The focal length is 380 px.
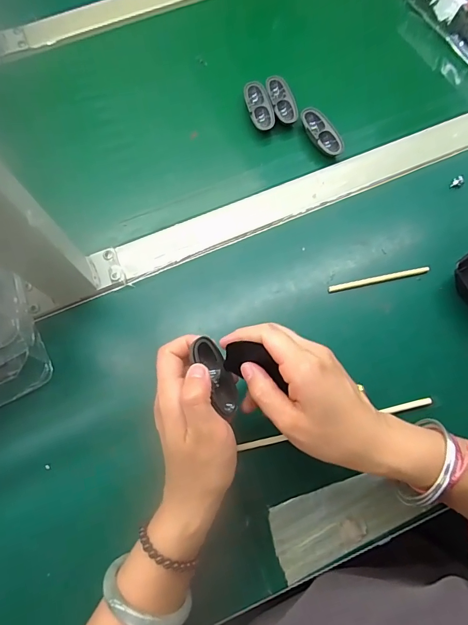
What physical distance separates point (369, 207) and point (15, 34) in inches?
18.94

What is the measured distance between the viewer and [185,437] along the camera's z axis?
9.94 inches

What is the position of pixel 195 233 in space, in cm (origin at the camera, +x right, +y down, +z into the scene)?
(-4.1, -8.3, 40.3)

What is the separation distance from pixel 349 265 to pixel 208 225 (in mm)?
152

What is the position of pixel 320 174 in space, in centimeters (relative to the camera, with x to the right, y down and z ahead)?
(9.4, -15.1, 41.7)

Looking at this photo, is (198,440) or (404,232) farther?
(404,232)

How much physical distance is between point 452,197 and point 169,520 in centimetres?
41.3

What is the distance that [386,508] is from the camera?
0.317m

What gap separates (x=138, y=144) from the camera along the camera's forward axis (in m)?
0.434

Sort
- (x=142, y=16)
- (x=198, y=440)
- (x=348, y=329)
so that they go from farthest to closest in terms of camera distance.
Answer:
(x=142, y=16)
(x=348, y=329)
(x=198, y=440)

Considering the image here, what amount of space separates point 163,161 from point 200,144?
4.6cm

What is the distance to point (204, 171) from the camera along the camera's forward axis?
1.407ft

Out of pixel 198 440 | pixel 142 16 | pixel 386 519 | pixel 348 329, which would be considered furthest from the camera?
pixel 142 16

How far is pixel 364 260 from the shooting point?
15.35 inches

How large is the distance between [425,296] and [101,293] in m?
0.322

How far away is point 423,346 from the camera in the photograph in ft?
1.186

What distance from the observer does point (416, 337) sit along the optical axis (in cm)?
36.4

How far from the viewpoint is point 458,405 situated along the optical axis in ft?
1.133

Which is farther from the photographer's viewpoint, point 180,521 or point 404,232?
point 404,232

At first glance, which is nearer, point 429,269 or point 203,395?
point 203,395

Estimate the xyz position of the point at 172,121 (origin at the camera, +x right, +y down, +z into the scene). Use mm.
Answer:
(-72, -223, 446)

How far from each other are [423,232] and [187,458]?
32.8 centimetres

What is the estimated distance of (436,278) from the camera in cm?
38.1
